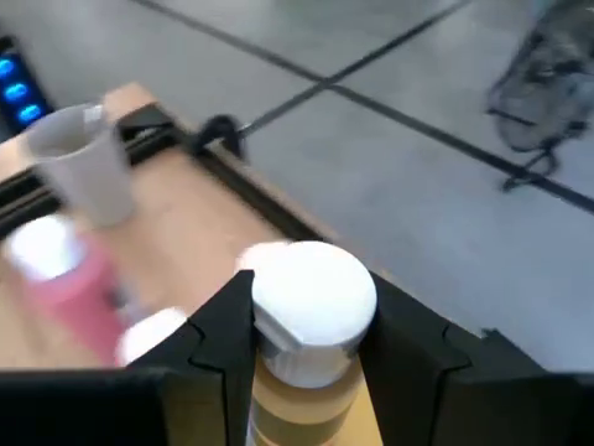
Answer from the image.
Operator: Estimate the depth separation of the point at (357, 41) relative to the point at (119, 283).
Robot: approx. 2.17 m
Operator: Who's closer to the camera, the point at (405, 198) or the point at (240, 311)?
Robot: the point at (240, 311)
Operator: Find the distance between the point at (274, 51) and the camera.
Robot: approx. 2.39 m
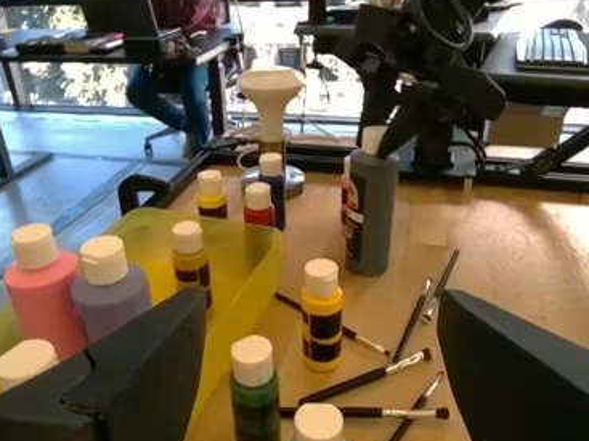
Operator: Estimate the depth separation of the point at (73, 105) relative to the point at (58, 335).
Robot: approx. 3.35 m
Operator: Who's closer to the camera, the point at (73, 254) or the point at (352, 339)?
Robot: the point at (73, 254)
Operator: Find the distance between the point at (283, 190) and the camera.
Robot: approx. 0.66 m
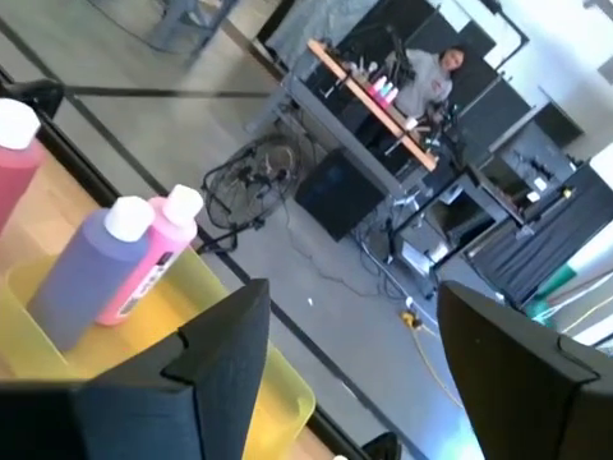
Operator: Estimate the depth separation of the point at (356, 291) relative to the point at (316, 344).
Robot: approx. 0.64 m
Operator: Who's closer to the camera, the point at (65, 217) or the point at (406, 207)?
Robot: the point at (65, 217)
Operator: Find the distance between the point at (102, 307) and the camera.
Robot: approx. 0.34 m
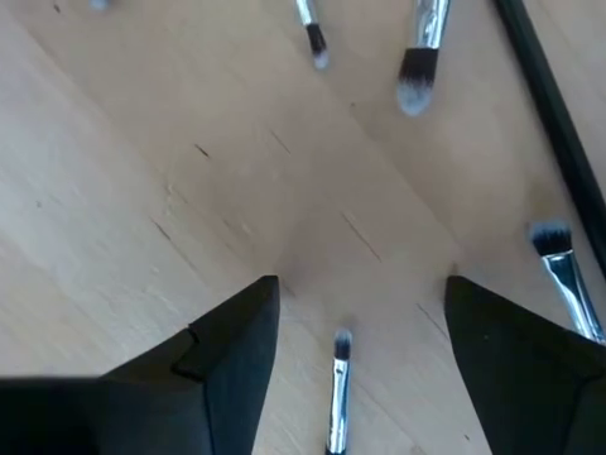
Operator: Who's closer to the camera, the point at (527, 421) or the point at (222, 80)?
Robot: the point at (527, 421)
Operator: Find the distance between the point at (68, 274) and the camera.
Robot: approx. 0.12 m
